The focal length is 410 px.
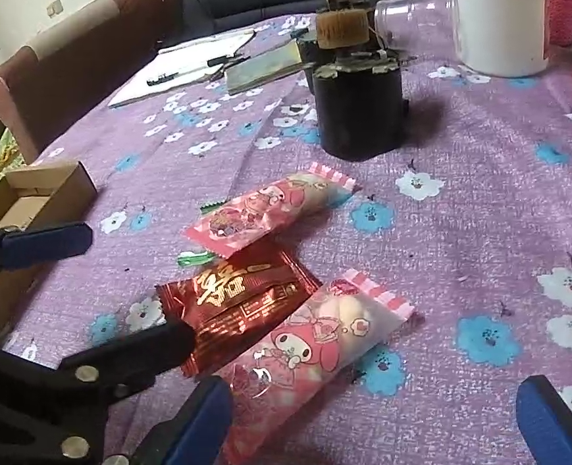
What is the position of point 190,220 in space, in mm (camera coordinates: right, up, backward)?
(-65, 8, -269)

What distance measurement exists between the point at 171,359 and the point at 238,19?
1.566 metres

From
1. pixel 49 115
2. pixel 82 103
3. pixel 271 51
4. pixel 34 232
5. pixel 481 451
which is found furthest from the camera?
pixel 82 103

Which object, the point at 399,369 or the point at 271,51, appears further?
the point at 271,51

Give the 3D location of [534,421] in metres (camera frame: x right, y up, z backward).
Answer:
(0.064, -0.050, -0.084)

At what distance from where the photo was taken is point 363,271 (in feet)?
0.639

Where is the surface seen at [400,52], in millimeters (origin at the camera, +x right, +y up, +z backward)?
(106, 183, -365)

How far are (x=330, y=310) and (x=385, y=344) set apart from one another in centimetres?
2.8

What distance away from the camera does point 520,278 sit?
0.526 feet

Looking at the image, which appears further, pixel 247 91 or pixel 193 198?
pixel 247 91

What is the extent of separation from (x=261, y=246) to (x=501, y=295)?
0.388 feet

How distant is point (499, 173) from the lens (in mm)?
208

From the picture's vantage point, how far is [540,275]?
6.21 inches

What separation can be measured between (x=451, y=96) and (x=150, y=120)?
1.113ft

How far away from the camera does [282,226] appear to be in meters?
0.213

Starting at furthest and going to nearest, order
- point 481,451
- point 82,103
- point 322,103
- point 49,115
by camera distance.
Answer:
point 82,103 → point 49,115 → point 322,103 → point 481,451

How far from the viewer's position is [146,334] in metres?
0.129

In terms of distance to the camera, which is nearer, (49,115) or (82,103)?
(49,115)

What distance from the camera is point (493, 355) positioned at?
0.460ft

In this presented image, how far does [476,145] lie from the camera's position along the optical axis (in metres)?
0.229

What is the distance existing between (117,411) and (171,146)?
253 millimetres

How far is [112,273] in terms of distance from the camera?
0.852 ft

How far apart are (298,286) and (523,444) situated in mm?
119
